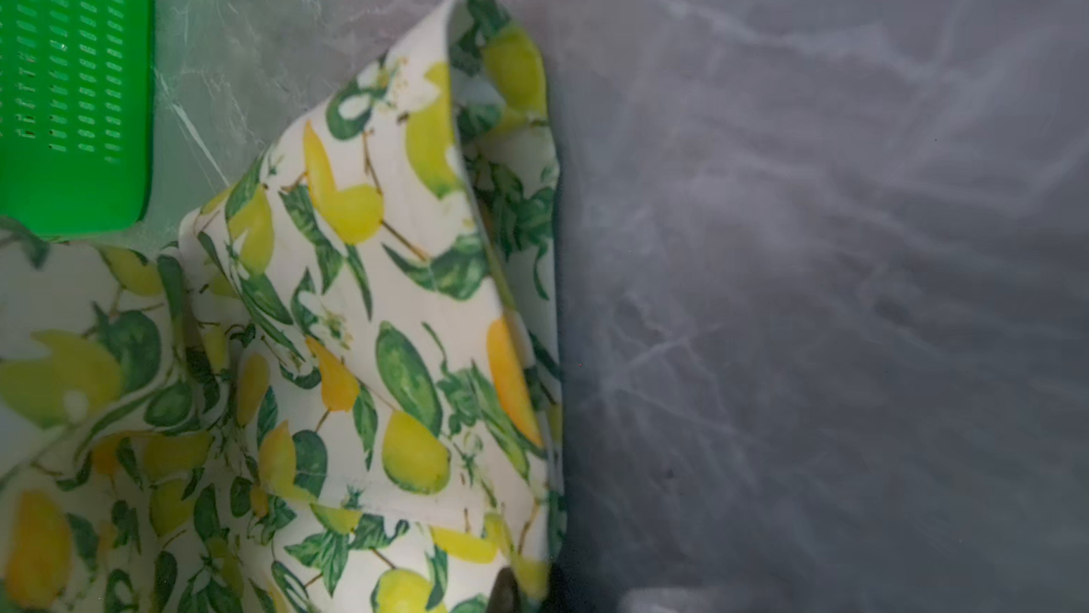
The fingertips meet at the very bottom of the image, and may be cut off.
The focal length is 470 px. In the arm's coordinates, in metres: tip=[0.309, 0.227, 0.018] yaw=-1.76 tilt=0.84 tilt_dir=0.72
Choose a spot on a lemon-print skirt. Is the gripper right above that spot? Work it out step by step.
Lemon-print skirt: at (216, 458)
Going straight down, the gripper lands at: (543, 578)
Error right in the image ≈ -0.121 m
Error up in the image ≈ 0.008 m
Image right, in the arm's axes = (cos(yaw), sin(yaw)) = (cos(-1.76), sin(-1.76)) = (-0.188, -0.982)
Image up, in the arm's axes = (-sin(yaw), cos(yaw)) = (0.982, -0.188)
Move = error right × image right + error up × image up = -0.121 × (-0.188, -0.982) + 0.008 × (0.982, -0.188) = (0.031, 0.117) m
New position = tip + move = (0.309, 0.227) + (0.031, 0.117) = (0.340, 0.344) m
Distance to move = √(0.031² + 0.117²) = 0.121 m
Lined up (within 0.02 m)? 0.121 ≥ 0.02, so no
